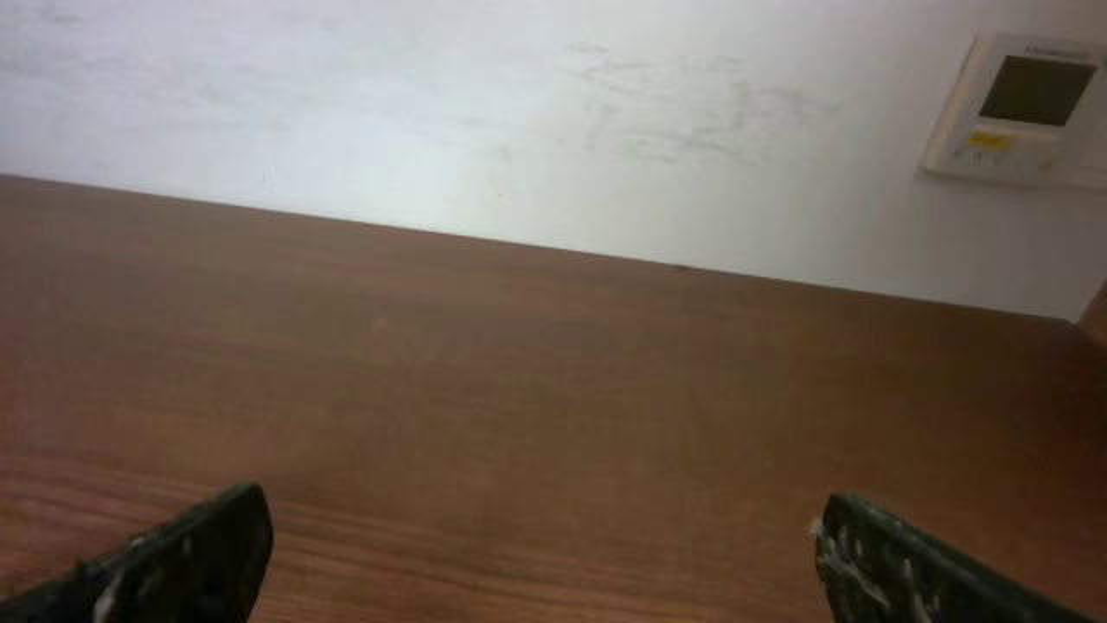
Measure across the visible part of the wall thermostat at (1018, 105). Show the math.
True size ~ 13.0 cm
Edges: (1007, 181), (1029, 37)
Size in the image = sqrt((1029 - 1007)**2 + (181 - 37)**2) = 146 px
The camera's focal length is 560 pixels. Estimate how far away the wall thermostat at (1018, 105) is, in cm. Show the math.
Distance from the camera = focal length * true size / size in the image = 560 * 13.0 / 146 = 49.9 cm
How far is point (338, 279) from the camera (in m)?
0.511
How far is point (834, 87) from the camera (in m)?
0.529
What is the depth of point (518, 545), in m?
0.289
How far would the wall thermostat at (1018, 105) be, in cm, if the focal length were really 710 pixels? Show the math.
Distance from the camera = focal length * true size / size in the image = 710 * 13.0 / 146 = 63.2 cm
